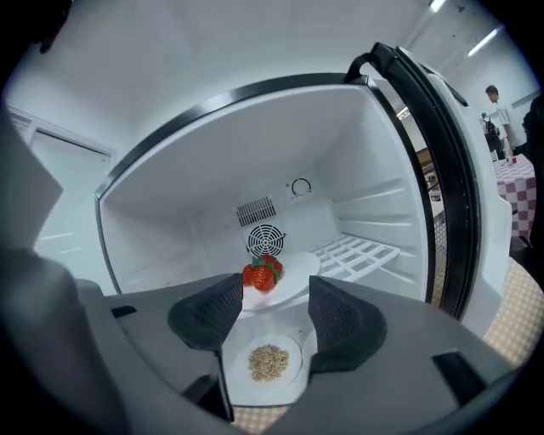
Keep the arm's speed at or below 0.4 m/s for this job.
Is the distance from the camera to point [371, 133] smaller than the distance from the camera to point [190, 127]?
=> No.
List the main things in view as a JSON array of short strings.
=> ["gripper fingers", "open refrigerator", "strawberries", "white dish of grains", "white rack", "air vent", "round dial", "person", "checkered tablecloth"]
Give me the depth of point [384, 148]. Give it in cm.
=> 11 cm.
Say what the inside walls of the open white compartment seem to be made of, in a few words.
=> Smooth white plastic
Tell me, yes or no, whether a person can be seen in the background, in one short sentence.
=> Yes, a person is visible in the background on the right.
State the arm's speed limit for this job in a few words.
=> 0.4 m/s
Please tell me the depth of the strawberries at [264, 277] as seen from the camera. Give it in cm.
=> 16 cm.
